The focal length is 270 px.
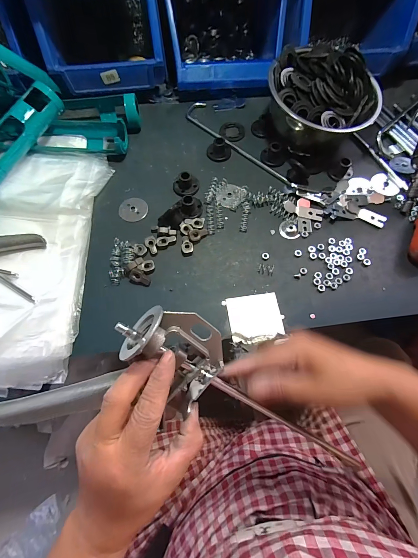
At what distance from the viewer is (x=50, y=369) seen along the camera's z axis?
35.3 centimetres

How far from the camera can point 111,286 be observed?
39.3 centimetres

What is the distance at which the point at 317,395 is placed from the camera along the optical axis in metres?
0.226

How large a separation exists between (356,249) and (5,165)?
571mm

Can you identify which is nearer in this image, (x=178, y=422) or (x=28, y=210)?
(x=28, y=210)

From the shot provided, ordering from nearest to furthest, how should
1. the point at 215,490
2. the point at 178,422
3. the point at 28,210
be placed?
the point at 215,490, the point at 28,210, the point at 178,422

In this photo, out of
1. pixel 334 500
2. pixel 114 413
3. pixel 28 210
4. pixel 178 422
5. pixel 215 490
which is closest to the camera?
pixel 114 413

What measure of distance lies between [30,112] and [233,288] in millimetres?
429

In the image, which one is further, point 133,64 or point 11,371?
point 133,64

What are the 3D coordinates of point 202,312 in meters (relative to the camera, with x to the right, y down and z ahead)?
(-0.009, 0.046, 0.373)

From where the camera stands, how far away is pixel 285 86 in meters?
0.441

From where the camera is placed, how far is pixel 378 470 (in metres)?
0.406

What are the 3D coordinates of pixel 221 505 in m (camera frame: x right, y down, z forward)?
(0.017, 0.293, 0.347)

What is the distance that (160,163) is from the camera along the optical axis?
1.574 ft

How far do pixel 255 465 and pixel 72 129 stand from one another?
0.625m

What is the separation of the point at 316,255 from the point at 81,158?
426mm

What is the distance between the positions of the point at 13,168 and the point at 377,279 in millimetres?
601

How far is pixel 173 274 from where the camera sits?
400mm

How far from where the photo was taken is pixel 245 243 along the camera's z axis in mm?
418

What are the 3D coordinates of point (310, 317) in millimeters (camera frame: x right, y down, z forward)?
(141, 54, 374)

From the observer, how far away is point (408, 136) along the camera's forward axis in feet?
1.591

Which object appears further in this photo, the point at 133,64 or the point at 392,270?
the point at 133,64

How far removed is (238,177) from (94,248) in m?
0.267
